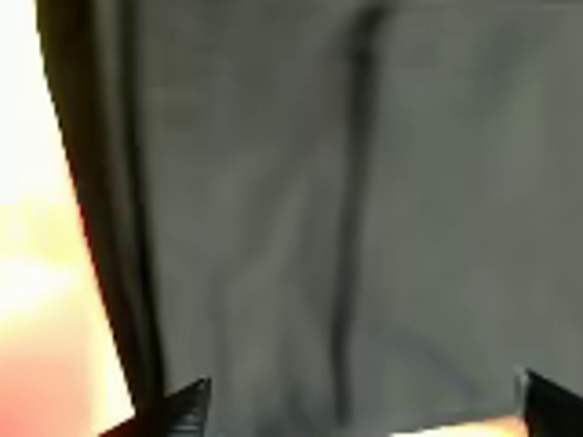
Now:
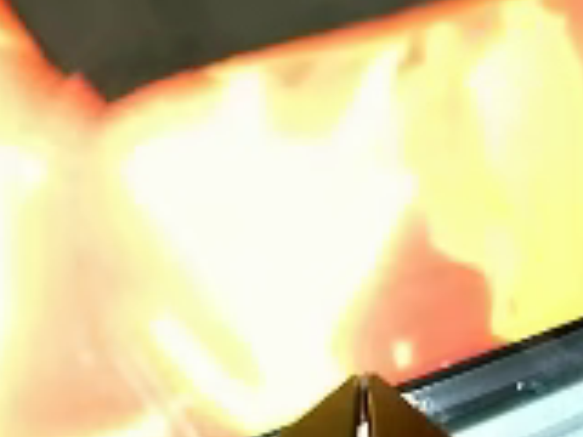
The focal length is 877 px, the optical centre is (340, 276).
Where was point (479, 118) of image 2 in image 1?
out of view
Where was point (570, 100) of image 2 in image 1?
out of view
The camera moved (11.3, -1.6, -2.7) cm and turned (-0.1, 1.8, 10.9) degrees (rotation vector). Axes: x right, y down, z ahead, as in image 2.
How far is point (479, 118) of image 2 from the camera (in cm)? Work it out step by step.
Same point in image 1: out of view, so can't triangulate
Estimated depth ≈ 31.1 cm
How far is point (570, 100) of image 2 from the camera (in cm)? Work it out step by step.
Same point in image 1: out of view, so can't triangulate
Estimated depth ≈ 32.7 cm
